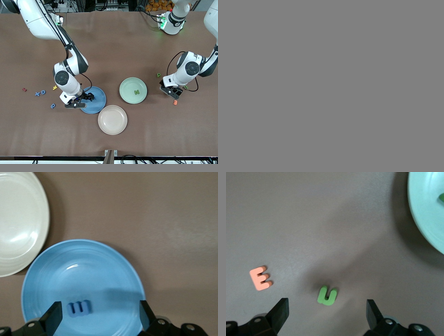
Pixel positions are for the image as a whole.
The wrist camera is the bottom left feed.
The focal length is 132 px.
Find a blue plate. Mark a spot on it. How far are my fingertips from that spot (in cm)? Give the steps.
Where the fingertips would meet: pixel (100, 302), depth ~ 16.4 cm
Blue plate: pixel (85, 271), depth ~ 21.9 cm
Forward = object depth - fingertip depth = 21.9 - 16.4 = 5.5 cm
Right of the fingertips ~ -2.9 cm
Down from the fingertips ~ -3.2 cm
Straight-line distance = sqrt(forward**2 + right**2 + down**2) = sqrt(5.5**2 + (-2.9)**2 + (-3.2)**2) = 7.0 cm
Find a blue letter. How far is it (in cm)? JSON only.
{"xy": [79, 307], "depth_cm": 21.8}
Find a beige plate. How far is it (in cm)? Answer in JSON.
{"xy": [17, 223], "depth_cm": 23.6}
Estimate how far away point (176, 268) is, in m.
0.205
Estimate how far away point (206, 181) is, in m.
0.195
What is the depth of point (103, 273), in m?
0.215
